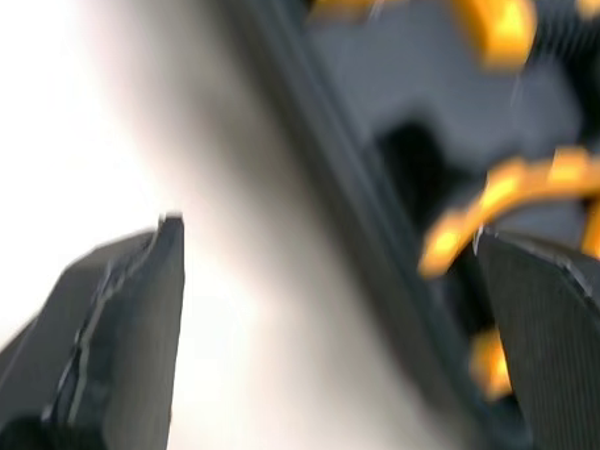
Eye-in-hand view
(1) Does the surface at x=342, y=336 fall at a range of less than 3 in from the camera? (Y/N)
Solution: N
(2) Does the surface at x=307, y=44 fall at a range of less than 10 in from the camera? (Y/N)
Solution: Y
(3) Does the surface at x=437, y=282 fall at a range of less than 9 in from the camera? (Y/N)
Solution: Y
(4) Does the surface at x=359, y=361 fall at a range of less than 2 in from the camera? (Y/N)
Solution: N
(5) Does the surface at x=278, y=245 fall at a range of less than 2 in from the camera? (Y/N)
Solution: N
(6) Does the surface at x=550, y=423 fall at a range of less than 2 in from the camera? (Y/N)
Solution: N
